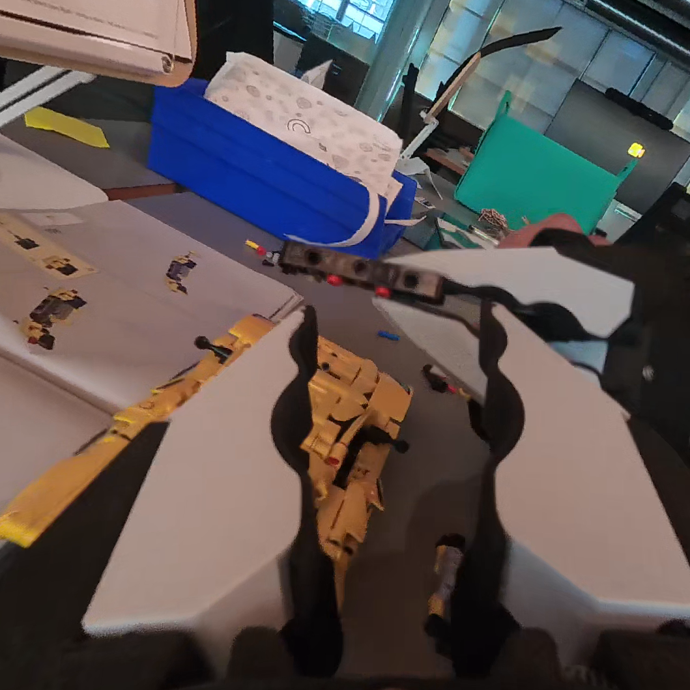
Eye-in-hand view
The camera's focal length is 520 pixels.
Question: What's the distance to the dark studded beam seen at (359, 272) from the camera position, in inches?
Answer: about 6.5 in

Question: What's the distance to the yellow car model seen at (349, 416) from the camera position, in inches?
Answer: about 10.2 in

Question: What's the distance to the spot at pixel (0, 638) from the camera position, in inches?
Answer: about 2.5 in

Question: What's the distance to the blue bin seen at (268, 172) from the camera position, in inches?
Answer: about 23.3 in

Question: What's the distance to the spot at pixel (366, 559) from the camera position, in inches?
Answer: about 10.9 in

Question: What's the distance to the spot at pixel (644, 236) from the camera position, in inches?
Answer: about 53.7 in

